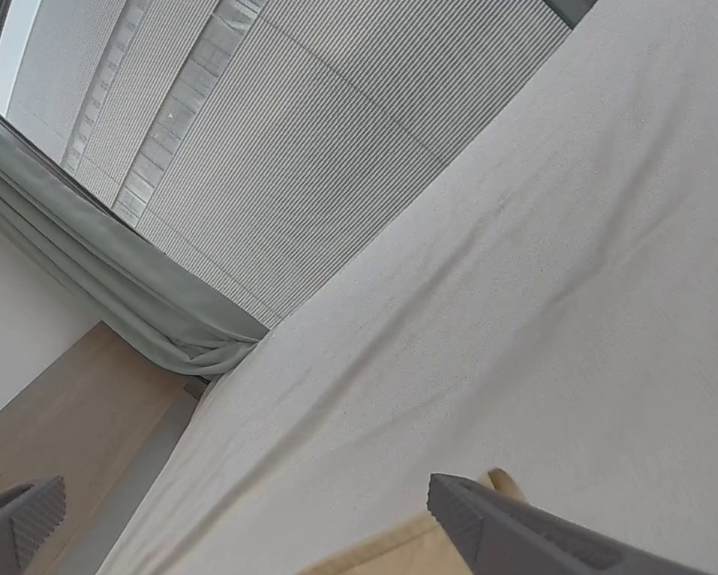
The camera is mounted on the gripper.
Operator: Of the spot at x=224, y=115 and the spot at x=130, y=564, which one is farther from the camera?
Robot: The spot at x=224, y=115.
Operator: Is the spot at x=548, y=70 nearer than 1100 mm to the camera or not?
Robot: Yes.
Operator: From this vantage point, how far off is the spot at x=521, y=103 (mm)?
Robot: 722 mm.
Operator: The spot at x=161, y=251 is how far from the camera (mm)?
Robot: 1141 mm.
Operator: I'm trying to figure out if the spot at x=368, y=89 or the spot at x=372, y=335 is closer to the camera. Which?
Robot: The spot at x=372, y=335.
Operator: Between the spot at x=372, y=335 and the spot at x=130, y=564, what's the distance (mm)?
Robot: 630 mm.
